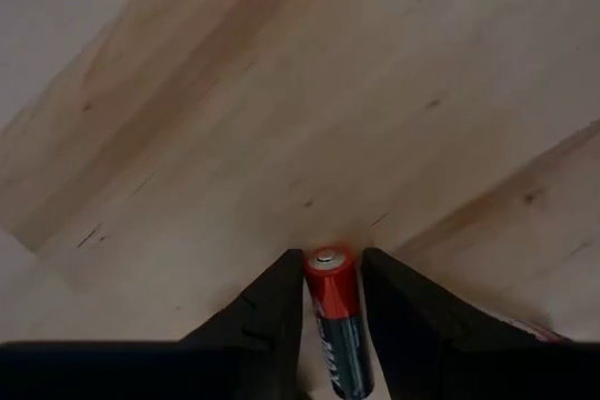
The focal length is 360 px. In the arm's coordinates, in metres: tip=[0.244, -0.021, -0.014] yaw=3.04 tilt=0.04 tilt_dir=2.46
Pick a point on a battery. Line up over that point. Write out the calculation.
Battery: at (337, 322)
Spot straight below the gripper: (330, 266)
Offset right in the picture ≈ 0.001 m
Offset up in the picture ≈ -0.009 m
Picture right, in the arm's axes = (cos(yaw), sin(yaw)) = (cos(3.04), sin(3.04)) = (-0.995, 0.101)
Picture up, in the arm's axes = (-sin(yaw), cos(yaw)) = (-0.101, -0.995)
Move = offset right × picture right + offset up × picture up = 0.001 × (-0.995, 0.101) + (-0.009) × (-0.101, -0.995) = (0.000, 0.009) m
New position = tip + move = (0.244, -0.021) + (0.000, 0.009) = (0.244, -0.012) m
Length of the move = √(0.000² + 0.009²) = 0.009 m
Lined up to begin with (within 0.02 m)? 0.009 < 0.02, so yes
